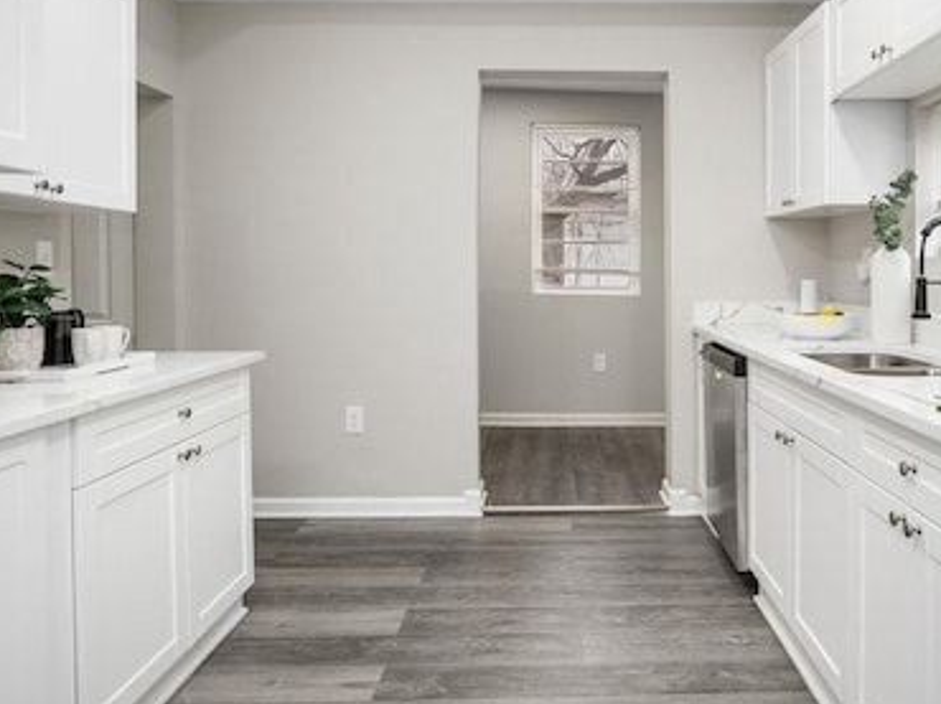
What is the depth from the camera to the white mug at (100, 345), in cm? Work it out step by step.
Opposite edges: (71, 345), (129, 345)
Actual span parallel to the image plane ≈ 16.5 cm
Apparent span = 129 - 71 = 58 px
Focal length ≈ 780 px
Distance = focal length * actual span / apparent span = 780 * 16.5 / 58 = 221.9 cm
